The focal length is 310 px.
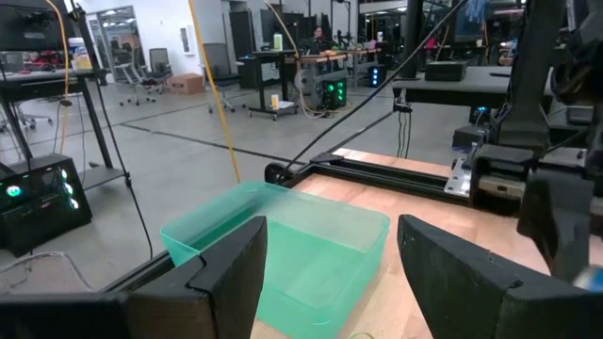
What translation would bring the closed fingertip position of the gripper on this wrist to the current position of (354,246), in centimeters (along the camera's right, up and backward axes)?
(6.5, -9.0, -34.4)

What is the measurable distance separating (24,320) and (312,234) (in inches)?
18.34

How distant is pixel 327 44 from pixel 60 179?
440.4 cm

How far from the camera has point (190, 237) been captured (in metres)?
0.44

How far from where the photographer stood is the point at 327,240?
18.74 inches

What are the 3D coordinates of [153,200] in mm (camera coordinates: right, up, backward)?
(-1219, -220, -2458)

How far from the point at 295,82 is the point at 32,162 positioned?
143.36 inches

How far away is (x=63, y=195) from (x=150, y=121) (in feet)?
10.21

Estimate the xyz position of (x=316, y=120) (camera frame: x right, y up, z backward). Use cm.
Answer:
(18.0, 78.9, -456.7)

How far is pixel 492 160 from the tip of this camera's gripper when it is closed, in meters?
0.16

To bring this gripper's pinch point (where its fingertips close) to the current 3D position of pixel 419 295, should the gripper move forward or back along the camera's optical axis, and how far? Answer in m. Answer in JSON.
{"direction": "back", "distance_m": 0.020}

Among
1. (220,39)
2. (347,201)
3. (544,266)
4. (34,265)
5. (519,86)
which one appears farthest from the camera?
(220,39)

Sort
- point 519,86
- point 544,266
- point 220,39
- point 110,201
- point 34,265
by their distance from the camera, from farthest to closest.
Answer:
1. point 220,39
2. point 110,201
3. point 519,86
4. point 544,266
5. point 34,265

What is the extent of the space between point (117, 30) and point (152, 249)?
549.1 centimetres

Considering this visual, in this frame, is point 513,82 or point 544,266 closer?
point 544,266

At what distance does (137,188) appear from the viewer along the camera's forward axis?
2657 mm

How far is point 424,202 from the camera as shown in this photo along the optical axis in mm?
568

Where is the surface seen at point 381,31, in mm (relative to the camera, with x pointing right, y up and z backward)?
(1474, 2707, -5816)

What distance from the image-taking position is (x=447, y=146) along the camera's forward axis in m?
3.16

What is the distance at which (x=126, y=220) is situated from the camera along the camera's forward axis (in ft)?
7.21

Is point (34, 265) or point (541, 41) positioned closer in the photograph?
point (34, 265)

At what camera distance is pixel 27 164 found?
196.8 centimetres

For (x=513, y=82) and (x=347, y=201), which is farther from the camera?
(x=347, y=201)

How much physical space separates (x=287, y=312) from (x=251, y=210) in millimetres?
260

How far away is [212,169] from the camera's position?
2.97 m

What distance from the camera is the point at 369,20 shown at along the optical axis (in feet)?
18.84

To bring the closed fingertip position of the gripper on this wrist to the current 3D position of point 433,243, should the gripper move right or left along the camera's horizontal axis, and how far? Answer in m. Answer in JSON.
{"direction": "right", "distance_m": 0.024}
